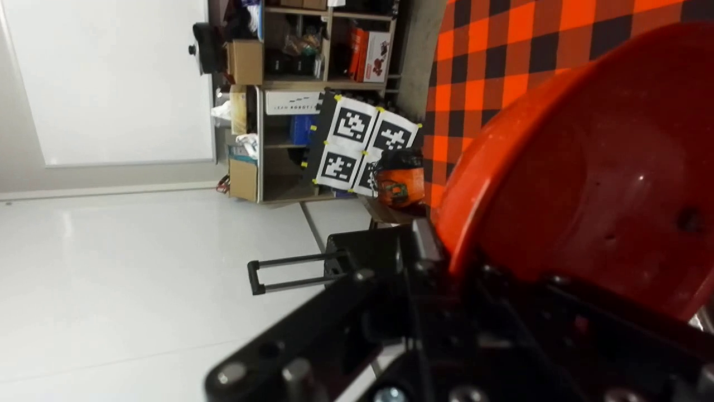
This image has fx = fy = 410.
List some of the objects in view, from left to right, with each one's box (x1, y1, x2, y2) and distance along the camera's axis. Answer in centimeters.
1. whiteboard: [0, 0, 215, 167]; 252.1 cm
2. cardboard box: [227, 40, 264, 85]; 222.0 cm
3. cardboard box: [229, 159, 258, 202]; 269.0 cm
4. white box: [266, 91, 322, 115]; 237.0 cm
5. blue box: [290, 114, 318, 146]; 258.0 cm
6. red and white box: [349, 26, 390, 83]; 247.5 cm
7. white box: [363, 31, 390, 83]; 250.4 cm

